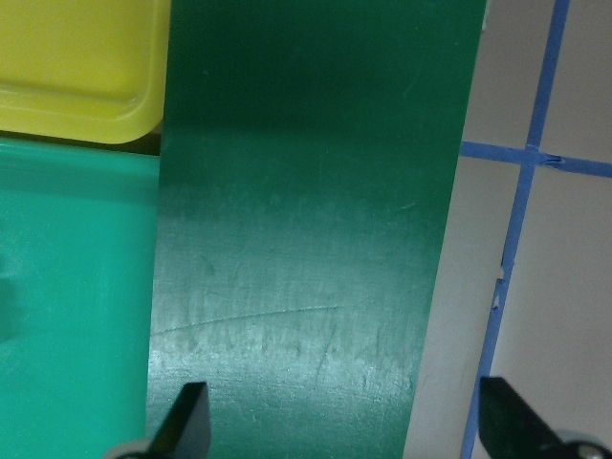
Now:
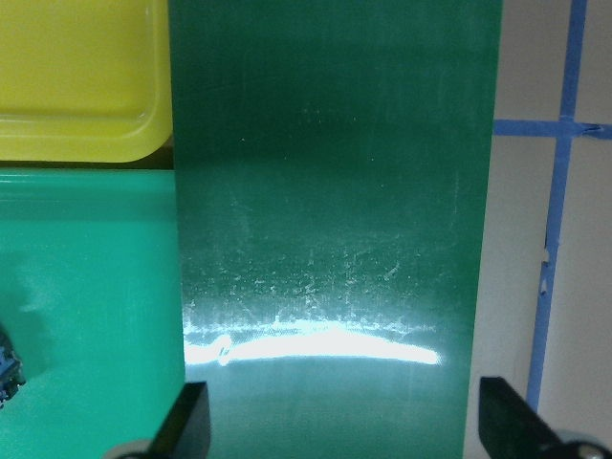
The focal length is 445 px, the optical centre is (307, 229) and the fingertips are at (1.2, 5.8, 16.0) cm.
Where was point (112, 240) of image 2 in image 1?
[91, 217]
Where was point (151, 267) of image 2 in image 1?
[127, 248]
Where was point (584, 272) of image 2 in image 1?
[535, 292]
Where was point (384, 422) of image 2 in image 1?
[334, 417]
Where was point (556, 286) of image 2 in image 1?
[507, 303]
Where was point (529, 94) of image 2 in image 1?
[499, 121]
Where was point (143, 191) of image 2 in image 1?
[127, 174]
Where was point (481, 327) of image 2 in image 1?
[435, 335]
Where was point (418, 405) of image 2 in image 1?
[366, 402]
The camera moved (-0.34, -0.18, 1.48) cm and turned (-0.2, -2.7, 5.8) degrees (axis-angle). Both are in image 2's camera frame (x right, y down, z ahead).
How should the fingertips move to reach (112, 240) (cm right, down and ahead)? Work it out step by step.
In image 1: (91, 217)
Lens distortion: small
With the camera's turn undone = (91, 217) rotated by (0.2, 2.7, -5.8) degrees = (116, 236)
Parallax in x = 116 − 112 = 4 px, too small to triangulate
Depth ≈ 28.0 cm
Right of the camera = (x − centre x) × depth ÷ focal length = (112 − 307) × 28.0 ÷ 445 = -12.3 cm
Down from the camera = (y − centre y) × depth ÷ focal length = (240 − 229) × 28.0 ÷ 445 = 0.7 cm
From the fingertips = (right, down, depth) − fingertips = (-12.3, 0.7, 28.0) − (1.2, 5.8, 16.0) = (-13.5, -5.1, 12.0) cm
Is that point where the fingertips would close? no
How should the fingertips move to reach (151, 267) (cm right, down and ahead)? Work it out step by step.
In image 1: (127, 248)
Lens distortion: small
With the camera's turn undone = (127, 248) rotated by (0.2, 2.7, -5.8) degrees = (154, 263)
Parallax in y = 263 − 267 = -4 px, too small to triangulate
Depth ≈ 28.4 cm
Right of the camera = (x − centre x) × depth ÷ focal length = (151 − 307) × 28.4 ÷ 445 = -10.0 cm
Down from the camera = (y − centre y) × depth ÷ focal length = (267 − 229) × 28.4 ÷ 445 = 2.4 cm
From the fingertips = (right, down, depth) − fingertips = (-10.0, 2.4, 28.4) − (1.2, 5.8, 16.0) = (-11.2, -3.4, 12.4) cm
Is that point where the fingertips would close? no
